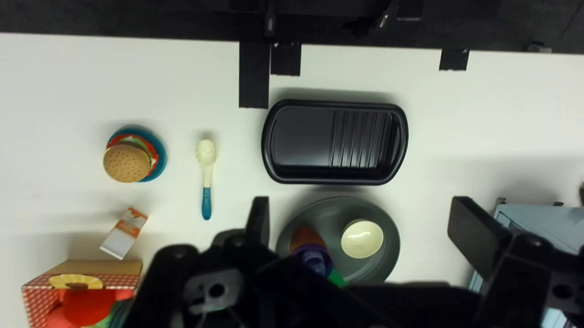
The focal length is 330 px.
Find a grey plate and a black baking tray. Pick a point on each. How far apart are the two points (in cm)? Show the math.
Grey plate: pixel (329, 214), depth ≈ 65.3 cm
Black baking tray: pixel (335, 142), depth ≈ 60.4 cm
Offset across the image ≈ 13.8 cm
Depth offset = 65.3 − 60.4 = 4.9 cm
Total distance = √(offset across the image² + depth offset²) = √(13.8² + 4.9²) = 14.6 cm
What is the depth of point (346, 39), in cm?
118.5
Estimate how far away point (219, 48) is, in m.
0.535
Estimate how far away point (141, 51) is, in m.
0.524
